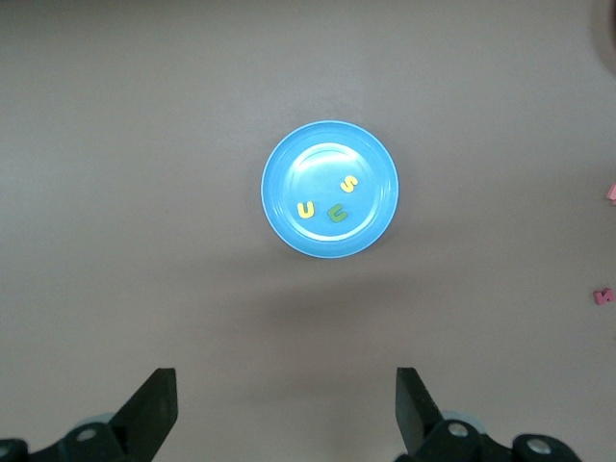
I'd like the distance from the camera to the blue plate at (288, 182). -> 55 centimetres
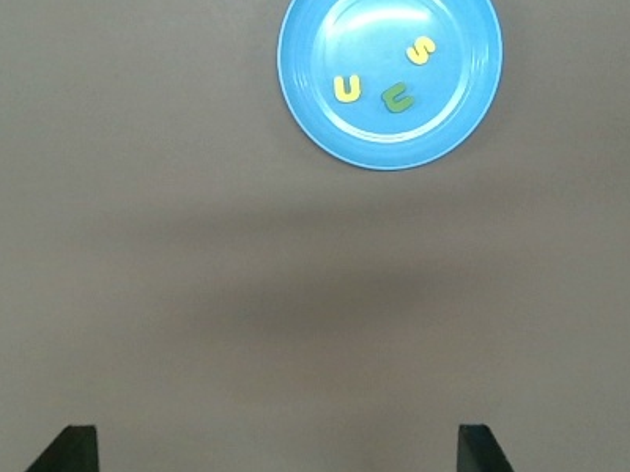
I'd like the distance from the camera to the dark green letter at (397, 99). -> 56 centimetres
